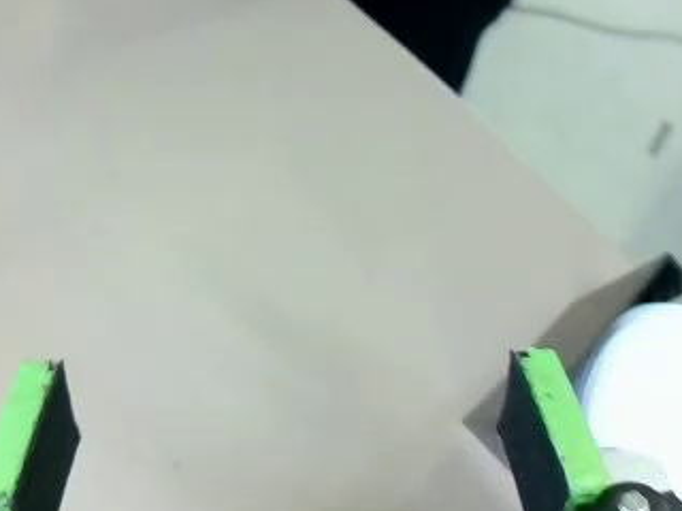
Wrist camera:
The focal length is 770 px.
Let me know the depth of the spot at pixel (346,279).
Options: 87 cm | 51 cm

51 cm

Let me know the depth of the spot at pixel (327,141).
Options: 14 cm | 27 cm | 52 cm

52 cm

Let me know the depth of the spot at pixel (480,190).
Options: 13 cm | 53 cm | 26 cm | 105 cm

53 cm

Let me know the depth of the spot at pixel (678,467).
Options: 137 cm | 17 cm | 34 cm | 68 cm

34 cm

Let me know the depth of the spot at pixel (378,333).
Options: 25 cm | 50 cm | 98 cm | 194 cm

50 cm

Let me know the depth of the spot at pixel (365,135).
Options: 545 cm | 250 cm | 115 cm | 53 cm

53 cm

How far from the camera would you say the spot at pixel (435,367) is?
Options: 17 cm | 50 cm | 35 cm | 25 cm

50 cm

